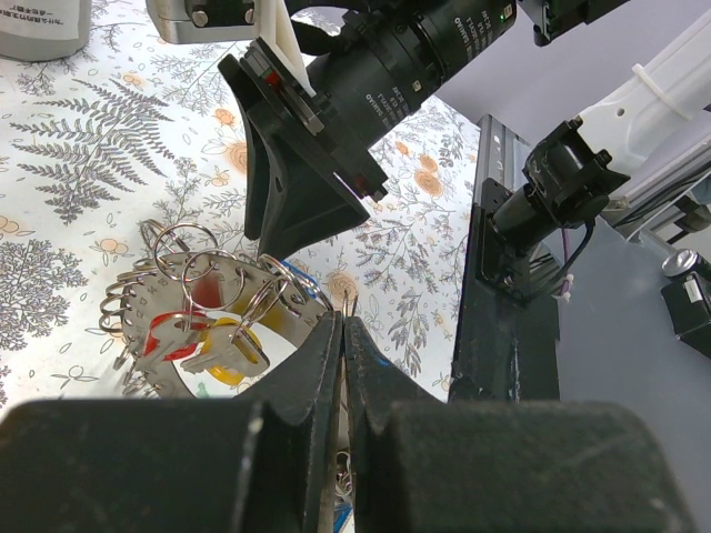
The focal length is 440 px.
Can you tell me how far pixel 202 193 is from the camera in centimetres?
34.1

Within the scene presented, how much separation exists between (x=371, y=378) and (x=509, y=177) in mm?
616

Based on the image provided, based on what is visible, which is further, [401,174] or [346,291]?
[401,174]

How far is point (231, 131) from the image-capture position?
39.7 cm

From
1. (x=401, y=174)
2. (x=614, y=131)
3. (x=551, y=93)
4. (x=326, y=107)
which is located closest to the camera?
(x=326, y=107)

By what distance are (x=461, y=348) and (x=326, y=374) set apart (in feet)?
1.042

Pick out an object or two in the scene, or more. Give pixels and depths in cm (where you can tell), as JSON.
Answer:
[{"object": "keyring", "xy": [133, 298]}, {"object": "worktop", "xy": [67, 167], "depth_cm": 29.6}]

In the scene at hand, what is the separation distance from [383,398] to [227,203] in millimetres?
297

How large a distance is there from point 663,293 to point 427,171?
451mm

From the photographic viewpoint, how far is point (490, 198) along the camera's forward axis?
1.838ft

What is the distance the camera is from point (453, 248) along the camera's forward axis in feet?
1.527

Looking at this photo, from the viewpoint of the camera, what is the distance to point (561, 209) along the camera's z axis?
0.442m

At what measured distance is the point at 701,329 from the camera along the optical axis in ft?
1.947

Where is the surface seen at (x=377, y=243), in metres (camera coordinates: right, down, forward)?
(0.028, -0.025, 0.409)

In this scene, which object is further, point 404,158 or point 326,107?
point 404,158

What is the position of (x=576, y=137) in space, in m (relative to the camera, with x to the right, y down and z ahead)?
(0.222, -0.129, 0.419)

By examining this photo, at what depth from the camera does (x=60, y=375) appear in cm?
22.6

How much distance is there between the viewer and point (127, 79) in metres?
0.370
